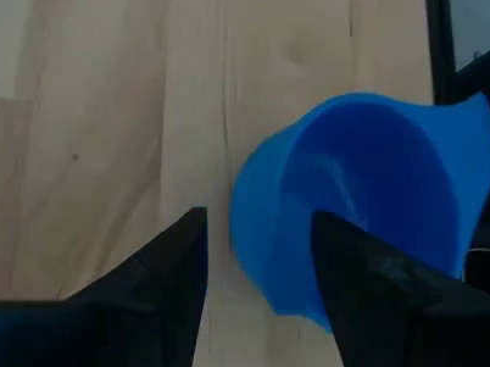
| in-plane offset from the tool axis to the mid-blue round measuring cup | 52 millimeters right; 2 millimeters up |
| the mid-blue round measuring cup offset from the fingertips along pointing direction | 49 millimeters |
